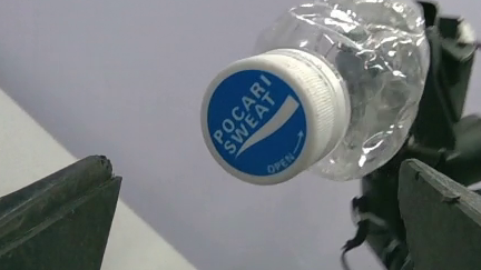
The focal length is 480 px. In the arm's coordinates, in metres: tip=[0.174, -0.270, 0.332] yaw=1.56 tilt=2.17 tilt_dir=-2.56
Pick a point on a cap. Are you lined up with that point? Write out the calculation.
Cap: at (273, 118)
Going straight down, the gripper lands at: (253, 166)
Error right in the picture: about -0.007 m, ignoring height (the point only appears right of the landing spot because of the viewpoint)
Error up in the picture: about -0.044 m, ignoring height (the point only appears above the landing spot because of the viewpoint)
Picture right, in the arm's axes = (cos(yaw), sin(yaw)) = (cos(1.56), sin(1.56)) = (0.011, 1.000)
Picture up, in the arm's axes = (-sin(yaw), cos(yaw)) = (-1.000, 0.011)
Move = error right * picture right + error up * picture up = -0.007 * (0.011, 1.000) + (-0.044) * (-1.000, 0.011) = (0.044, -0.007) m
Goal = tip + move = (0.174, -0.270) + (0.044, -0.007) = (0.218, -0.277) m
Distance to move = sqrt(0.044^2 + (-0.007)^2) = 0.045 m
Lined up (within 0.02 m)? 0.045 >= 0.02, so no
